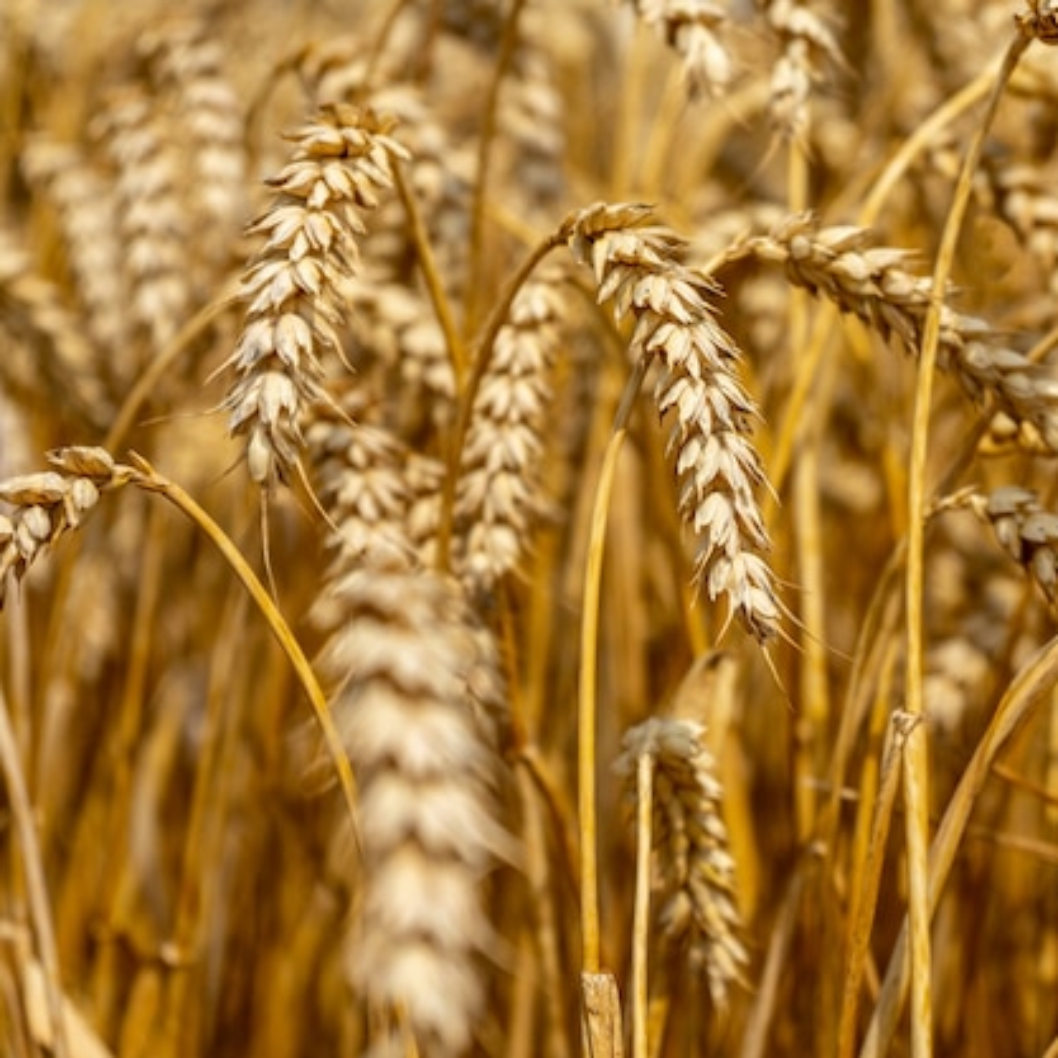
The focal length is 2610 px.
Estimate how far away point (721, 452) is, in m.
0.481
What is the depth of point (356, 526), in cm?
57.5
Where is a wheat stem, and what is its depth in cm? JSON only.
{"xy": [270, 620], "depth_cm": 50.2}
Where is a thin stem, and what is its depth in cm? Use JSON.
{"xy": [589, 686], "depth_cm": 51.5}
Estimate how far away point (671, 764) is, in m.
0.551
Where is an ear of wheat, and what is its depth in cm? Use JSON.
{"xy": [300, 285], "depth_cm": 48.9}
